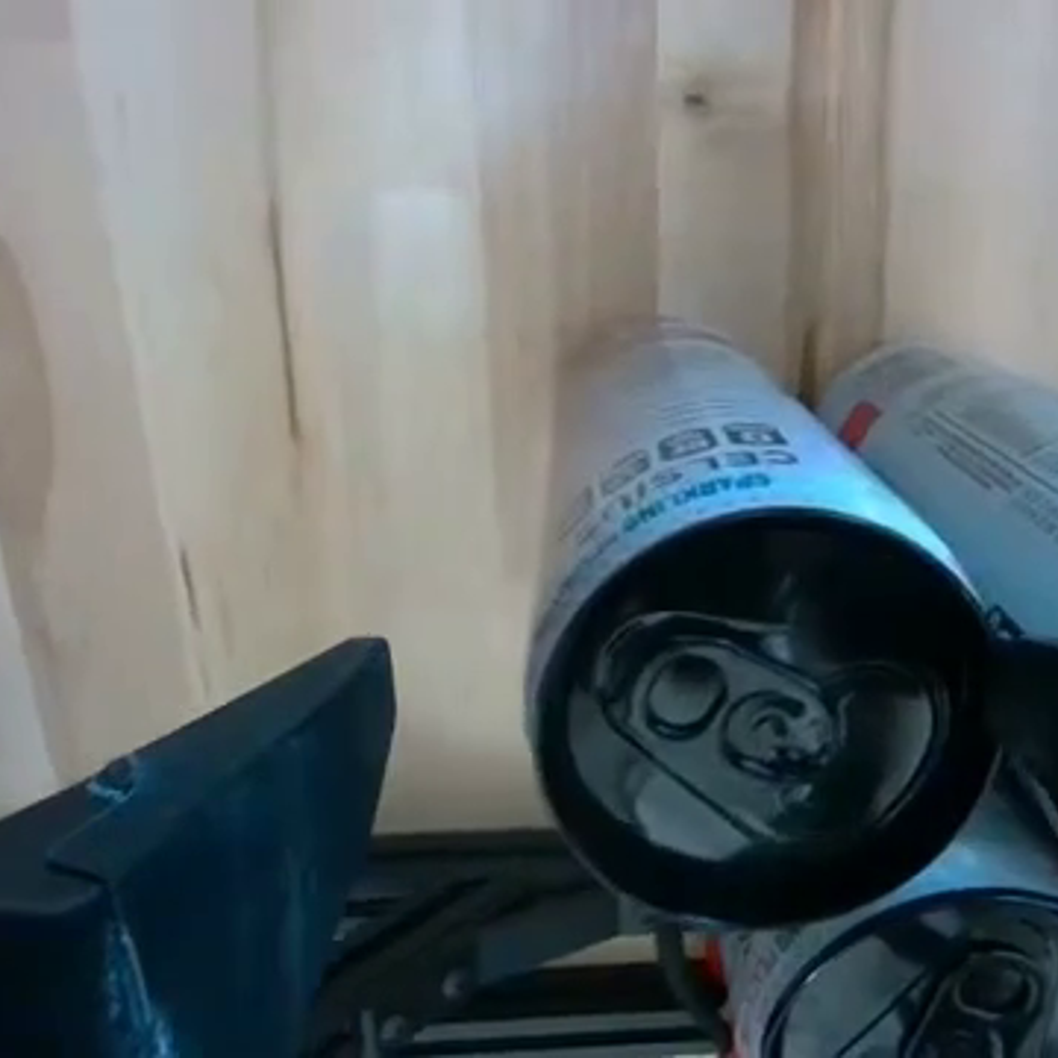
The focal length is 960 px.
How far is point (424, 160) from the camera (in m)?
0.229
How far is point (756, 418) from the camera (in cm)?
13.2
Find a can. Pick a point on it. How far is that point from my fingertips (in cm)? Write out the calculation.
Where the fingertips would meet: at (735, 692), depth ≈ 10.9 cm
Can: at (762, 750), depth ≈ 11.1 cm
Forward = object depth - fingertip depth = 11.1 - 10.9 = 0.2 cm
Right of the fingertips ≈ 0.3 cm
Down from the fingertips ≈ 0.7 cm
Total distance = sqrt(forward^2 + right^2 + down^2) = sqrt(0.2^2 + 0.3^2 + 0.7^2) = 0.8 cm
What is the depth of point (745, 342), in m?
0.248
